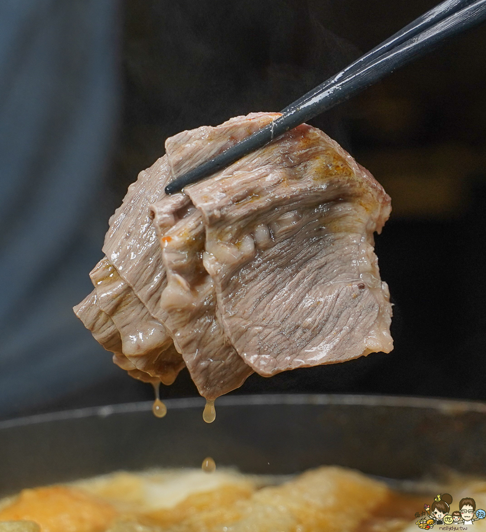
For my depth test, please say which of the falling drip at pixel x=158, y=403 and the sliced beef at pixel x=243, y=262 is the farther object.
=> the falling drip
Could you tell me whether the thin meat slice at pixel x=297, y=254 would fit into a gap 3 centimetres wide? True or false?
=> false
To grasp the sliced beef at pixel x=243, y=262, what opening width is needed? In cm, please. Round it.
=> ~9 centimetres
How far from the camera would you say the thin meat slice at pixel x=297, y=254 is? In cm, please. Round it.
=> ~23 centimetres
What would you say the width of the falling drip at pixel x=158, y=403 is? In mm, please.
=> ~3 millimetres
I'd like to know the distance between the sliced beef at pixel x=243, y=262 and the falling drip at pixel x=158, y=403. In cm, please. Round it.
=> ~9 centimetres
